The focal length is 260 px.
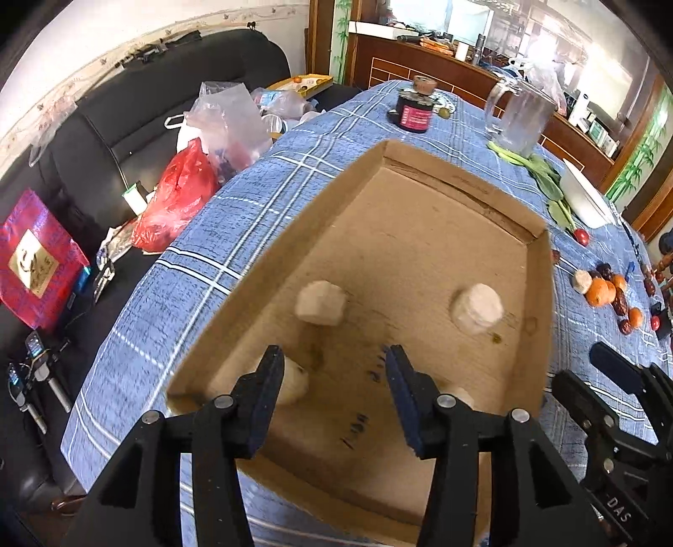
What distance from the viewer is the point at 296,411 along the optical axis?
144 mm

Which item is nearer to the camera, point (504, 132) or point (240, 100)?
point (504, 132)

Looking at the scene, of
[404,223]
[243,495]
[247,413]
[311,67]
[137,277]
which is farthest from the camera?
[311,67]

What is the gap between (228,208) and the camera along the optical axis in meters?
0.213

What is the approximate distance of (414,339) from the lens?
0.565ft

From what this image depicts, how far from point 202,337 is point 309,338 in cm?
7.0

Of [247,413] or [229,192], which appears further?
[229,192]

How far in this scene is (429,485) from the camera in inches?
4.81

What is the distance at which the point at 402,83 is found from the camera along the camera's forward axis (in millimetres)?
459

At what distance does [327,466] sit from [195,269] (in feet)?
0.545

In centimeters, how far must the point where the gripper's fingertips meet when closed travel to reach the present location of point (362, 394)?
4.5

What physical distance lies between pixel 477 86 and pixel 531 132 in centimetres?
58.8

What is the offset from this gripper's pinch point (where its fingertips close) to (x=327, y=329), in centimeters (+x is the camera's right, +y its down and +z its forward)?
(-0.5, -0.3, 4.2)

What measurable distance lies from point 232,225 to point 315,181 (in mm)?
96

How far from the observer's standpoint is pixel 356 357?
0.164 meters

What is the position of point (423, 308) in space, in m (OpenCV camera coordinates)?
(0.066, 0.019, 0.185)

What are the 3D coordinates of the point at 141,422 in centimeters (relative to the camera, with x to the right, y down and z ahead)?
(-6.2, 4.5, 5.7)

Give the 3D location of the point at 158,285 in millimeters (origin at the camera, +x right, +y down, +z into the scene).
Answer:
(-141, 2, 171)

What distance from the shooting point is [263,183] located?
0.235 meters

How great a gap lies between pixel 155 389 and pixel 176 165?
52.6 cm

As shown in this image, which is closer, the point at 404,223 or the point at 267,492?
the point at 267,492

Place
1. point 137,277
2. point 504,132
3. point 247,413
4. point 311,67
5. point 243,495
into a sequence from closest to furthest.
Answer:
point 247,413 → point 243,495 → point 504,132 → point 137,277 → point 311,67

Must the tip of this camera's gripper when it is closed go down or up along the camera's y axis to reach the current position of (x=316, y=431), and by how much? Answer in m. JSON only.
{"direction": "down", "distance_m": 0.056}

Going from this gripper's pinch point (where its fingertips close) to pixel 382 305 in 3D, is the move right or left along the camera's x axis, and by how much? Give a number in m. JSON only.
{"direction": "right", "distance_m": 0.034}

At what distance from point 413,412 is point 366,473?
0.301ft

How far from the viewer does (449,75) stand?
65.9 centimetres

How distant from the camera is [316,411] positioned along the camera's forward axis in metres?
0.145
